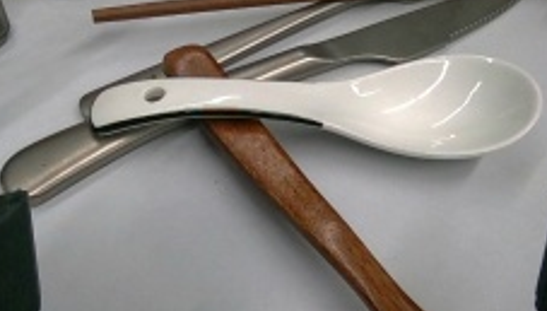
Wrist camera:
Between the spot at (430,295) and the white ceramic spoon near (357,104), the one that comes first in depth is the spot at (430,295).
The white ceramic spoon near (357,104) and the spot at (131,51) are 84 mm apart.
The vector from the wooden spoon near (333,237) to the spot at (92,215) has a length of 67 mm.
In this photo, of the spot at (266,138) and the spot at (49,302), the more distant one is the spot at (266,138).
